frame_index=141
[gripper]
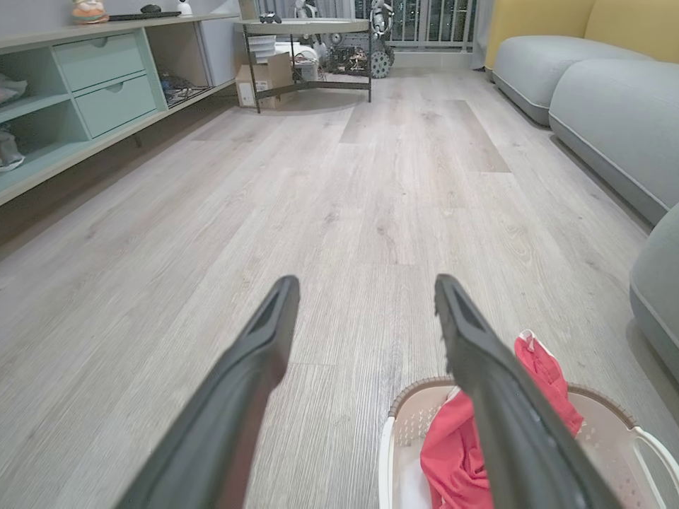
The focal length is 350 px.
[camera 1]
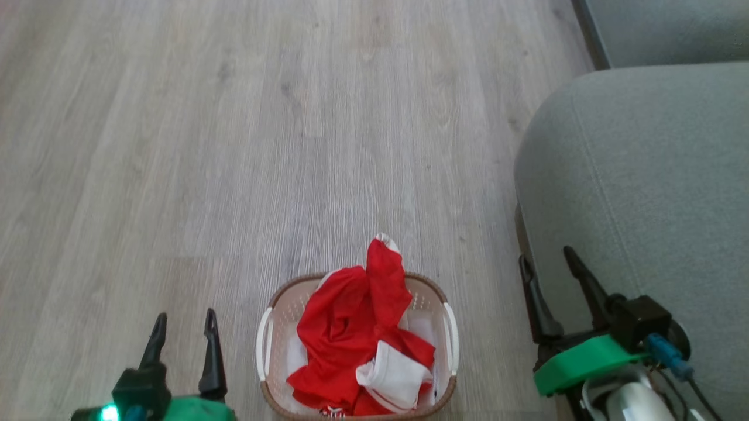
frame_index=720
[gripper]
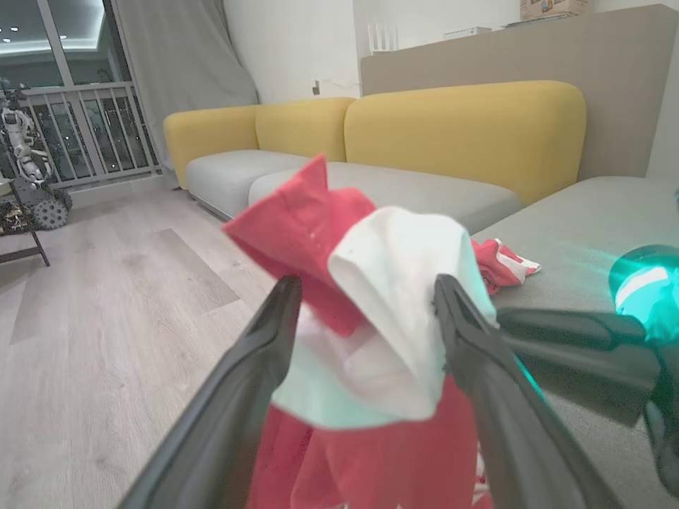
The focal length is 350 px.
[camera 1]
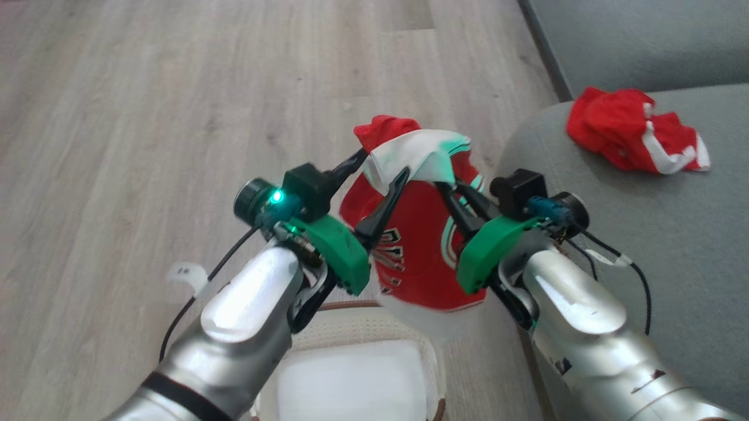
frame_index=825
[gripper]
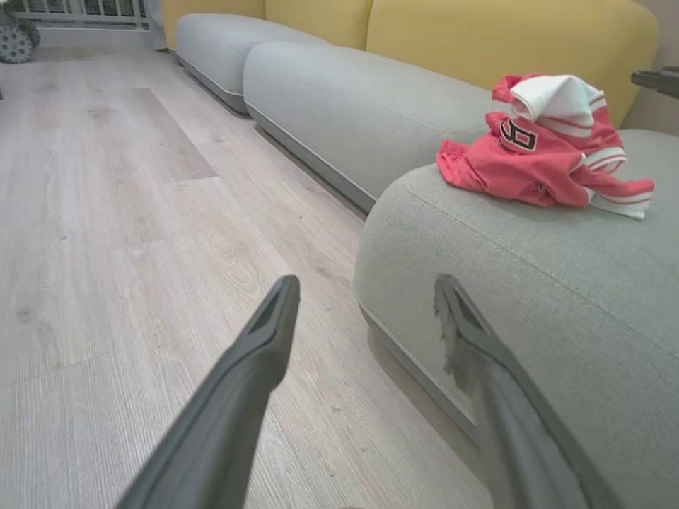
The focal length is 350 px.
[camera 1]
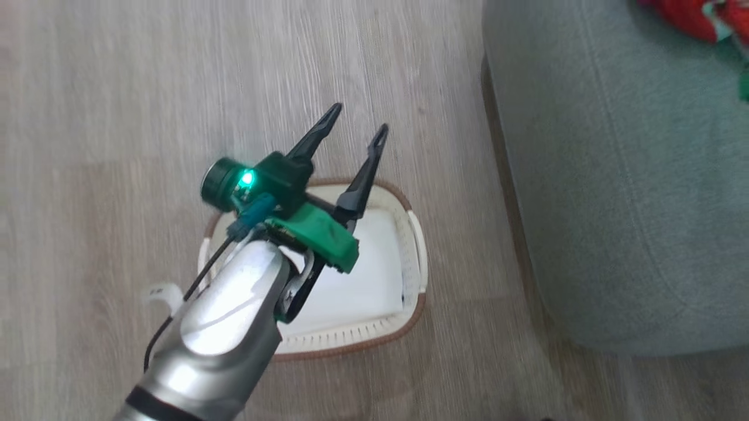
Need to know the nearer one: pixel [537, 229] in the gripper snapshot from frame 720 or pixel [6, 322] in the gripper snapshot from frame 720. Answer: Pixel [537, 229] in the gripper snapshot from frame 720
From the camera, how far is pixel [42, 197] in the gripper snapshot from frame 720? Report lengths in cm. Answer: ~262.0 cm
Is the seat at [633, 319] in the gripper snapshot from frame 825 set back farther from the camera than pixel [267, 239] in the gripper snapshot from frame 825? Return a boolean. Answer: False
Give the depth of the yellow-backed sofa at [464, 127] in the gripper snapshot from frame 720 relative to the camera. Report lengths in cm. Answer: ~130.2 cm
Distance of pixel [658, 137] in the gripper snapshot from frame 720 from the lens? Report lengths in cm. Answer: ~113.4 cm
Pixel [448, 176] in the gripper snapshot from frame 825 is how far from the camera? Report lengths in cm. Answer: ~48.4 cm
